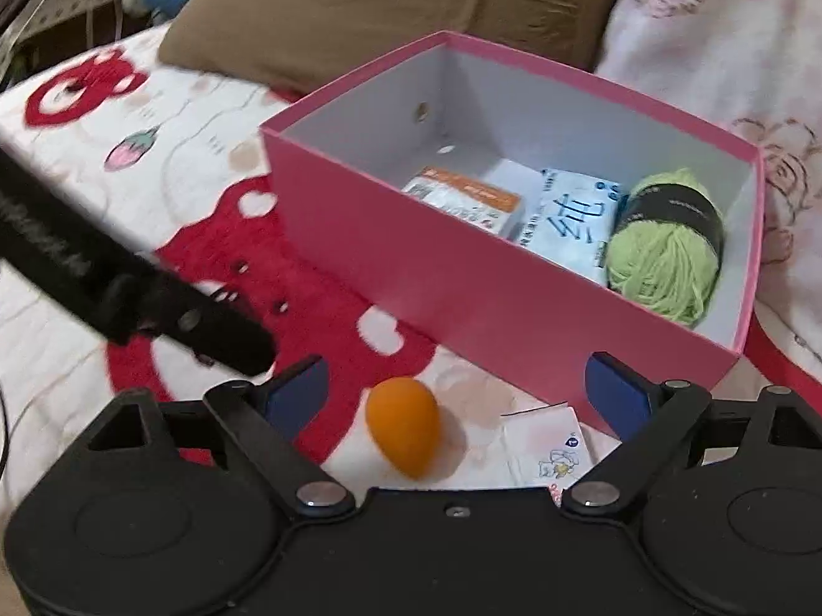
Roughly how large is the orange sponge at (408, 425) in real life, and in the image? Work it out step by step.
Real span ~ 4.7 cm
Opposite edges: (378, 384), (433, 457)
Span in the image = sqrt((433 - 378)**2 + (457 - 384)**2) = 91 px
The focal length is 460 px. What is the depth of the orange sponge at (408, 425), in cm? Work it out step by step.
Depth = focal length * real span / span in the image = 460 * 4.7 / 91 = 23.8 cm
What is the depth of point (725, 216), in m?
0.321
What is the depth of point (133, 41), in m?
0.621
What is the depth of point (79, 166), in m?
0.386
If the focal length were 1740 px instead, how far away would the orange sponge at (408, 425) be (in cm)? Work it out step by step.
Depth = focal length * real span / span in the image = 1740 * 4.7 / 91 = 89.9 cm
